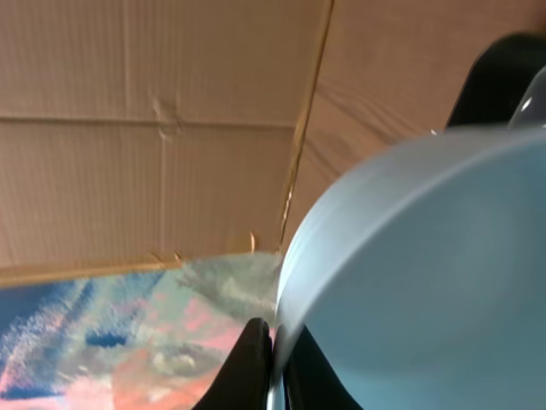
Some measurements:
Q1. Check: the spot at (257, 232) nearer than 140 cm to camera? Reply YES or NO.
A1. YES

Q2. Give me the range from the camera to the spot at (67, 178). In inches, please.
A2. The camera is 16.4 in from the spot at (67, 178).

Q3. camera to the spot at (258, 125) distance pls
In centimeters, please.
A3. That's 46.7 cm.

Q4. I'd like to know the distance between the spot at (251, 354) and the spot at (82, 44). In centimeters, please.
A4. roughly 38.2 cm

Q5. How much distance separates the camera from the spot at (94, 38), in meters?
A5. The spot at (94, 38) sits about 0.355 m away.

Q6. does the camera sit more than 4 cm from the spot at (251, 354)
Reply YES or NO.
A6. YES

